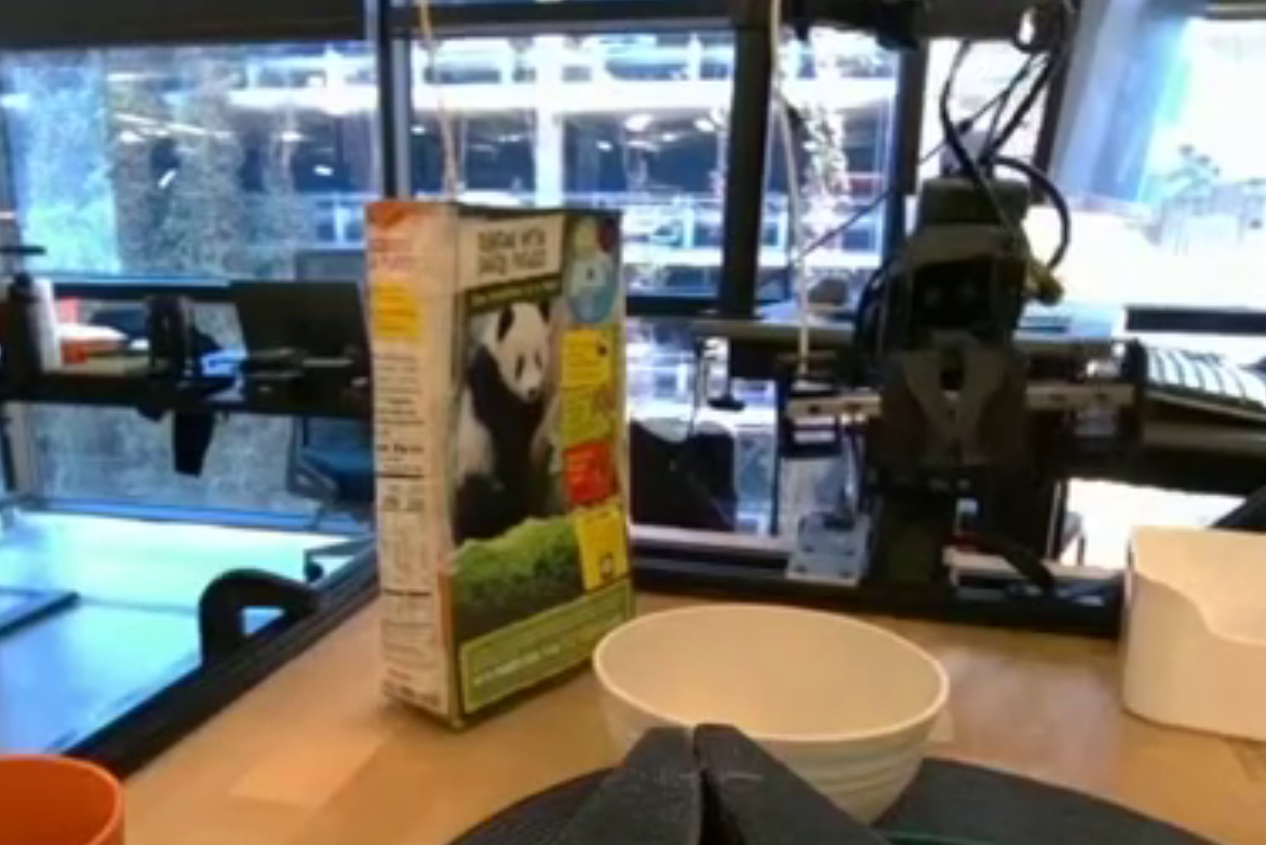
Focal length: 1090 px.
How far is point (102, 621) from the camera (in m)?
3.214
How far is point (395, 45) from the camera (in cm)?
339.9
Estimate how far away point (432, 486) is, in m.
0.536
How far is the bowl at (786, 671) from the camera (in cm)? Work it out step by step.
True size ≈ 15.4 cm
Opposite edges: (600, 645), (924, 738)
Size in the image = √((924 − 600)² + (738 − 645)²) = 337 px
Distance from the camera = focal length × true size ÷ size in the image = 1090 × 15.4 ÷ 337 = 49.8 cm
